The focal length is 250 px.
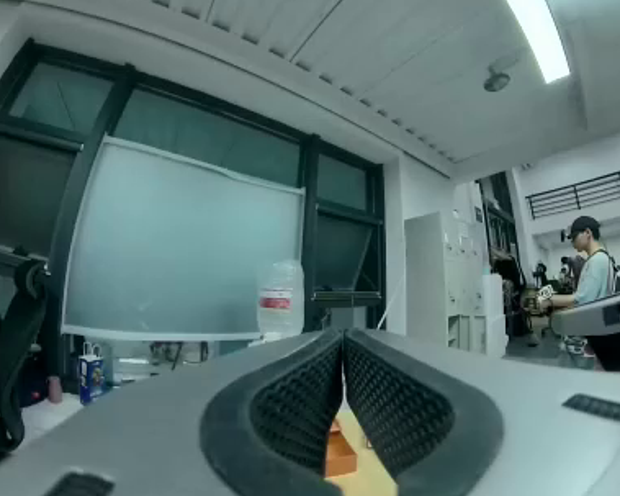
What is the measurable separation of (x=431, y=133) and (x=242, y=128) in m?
2.05

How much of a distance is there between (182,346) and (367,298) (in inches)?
63.96

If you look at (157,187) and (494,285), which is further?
(494,285)

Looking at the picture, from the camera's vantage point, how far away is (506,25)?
983mm

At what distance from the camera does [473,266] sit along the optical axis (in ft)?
7.27

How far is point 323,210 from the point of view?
2.17 m

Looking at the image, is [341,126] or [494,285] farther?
[494,285]

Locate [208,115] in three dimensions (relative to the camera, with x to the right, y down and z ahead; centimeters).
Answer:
(-86.8, -107.6, 182.5)

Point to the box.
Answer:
(342,449)

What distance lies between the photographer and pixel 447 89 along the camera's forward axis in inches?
68.20

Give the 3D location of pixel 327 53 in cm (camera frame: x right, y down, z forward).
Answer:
(11.1, -148.6, 155.0)

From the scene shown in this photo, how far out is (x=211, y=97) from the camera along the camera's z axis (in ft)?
5.66

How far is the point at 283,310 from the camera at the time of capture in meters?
1.33

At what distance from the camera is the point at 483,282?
7.562ft

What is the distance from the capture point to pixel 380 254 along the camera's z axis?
2.51 m

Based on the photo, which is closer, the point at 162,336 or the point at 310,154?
the point at 162,336

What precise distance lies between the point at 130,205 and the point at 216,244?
64.1 centimetres

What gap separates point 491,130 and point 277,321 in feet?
9.64
